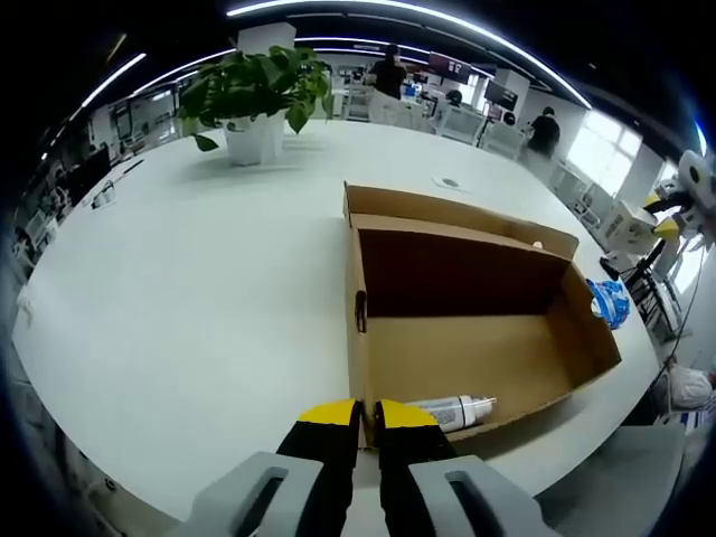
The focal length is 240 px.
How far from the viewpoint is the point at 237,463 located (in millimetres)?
132

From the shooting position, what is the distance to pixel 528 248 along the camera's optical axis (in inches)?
8.38

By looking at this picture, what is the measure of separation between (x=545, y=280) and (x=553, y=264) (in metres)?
0.026

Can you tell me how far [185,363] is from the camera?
173 mm

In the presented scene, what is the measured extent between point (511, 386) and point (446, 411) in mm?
104

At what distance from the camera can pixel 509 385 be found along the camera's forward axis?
0.674 feet

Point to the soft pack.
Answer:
(611, 302)

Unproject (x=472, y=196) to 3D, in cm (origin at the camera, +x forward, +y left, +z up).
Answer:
(47.9, -24.1, 22.2)

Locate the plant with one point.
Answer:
(257,95)

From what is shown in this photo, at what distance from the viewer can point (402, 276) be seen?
0.218 metres

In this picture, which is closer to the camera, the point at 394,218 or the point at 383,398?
the point at 383,398

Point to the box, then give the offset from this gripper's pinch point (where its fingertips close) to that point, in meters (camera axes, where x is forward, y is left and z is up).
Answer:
(470,324), offset (0.124, -0.117, 0.013)

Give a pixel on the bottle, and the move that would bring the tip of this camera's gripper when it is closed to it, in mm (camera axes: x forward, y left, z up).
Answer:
[448, 412], offset (34, -64, -43)

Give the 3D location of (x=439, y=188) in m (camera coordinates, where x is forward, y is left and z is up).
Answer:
(0.468, -0.154, 0.228)

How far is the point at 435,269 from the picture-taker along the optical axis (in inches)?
8.44

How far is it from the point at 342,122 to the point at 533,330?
96.6 centimetres

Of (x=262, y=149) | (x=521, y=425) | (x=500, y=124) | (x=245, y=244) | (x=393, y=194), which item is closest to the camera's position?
(x=521, y=425)

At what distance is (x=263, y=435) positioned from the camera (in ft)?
0.501

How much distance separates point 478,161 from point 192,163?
0.953m

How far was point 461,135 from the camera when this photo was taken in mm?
2026

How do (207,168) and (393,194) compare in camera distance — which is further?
(207,168)
